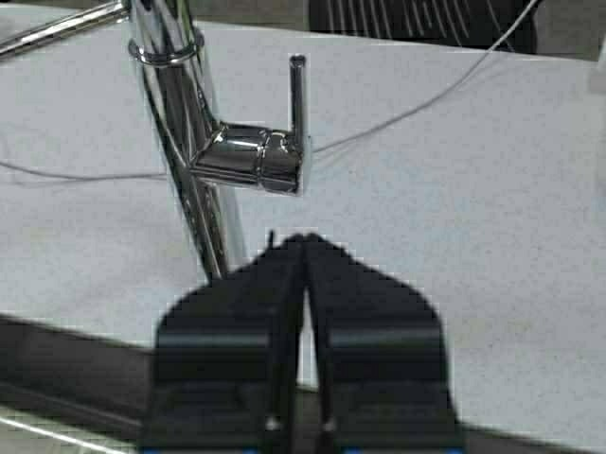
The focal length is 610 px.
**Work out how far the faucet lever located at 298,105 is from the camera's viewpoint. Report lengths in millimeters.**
The faucet lever located at 298,105 sits about 334 millimeters away.

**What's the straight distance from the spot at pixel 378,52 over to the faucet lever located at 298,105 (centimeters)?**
Straight line: 41 centimeters.

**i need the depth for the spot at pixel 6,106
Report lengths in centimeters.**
The depth is 66 centimeters.

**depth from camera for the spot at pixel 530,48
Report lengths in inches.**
It's 44 inches away.

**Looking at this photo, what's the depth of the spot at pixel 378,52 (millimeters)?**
It's 719 millimeters away.

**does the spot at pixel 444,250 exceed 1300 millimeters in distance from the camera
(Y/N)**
N

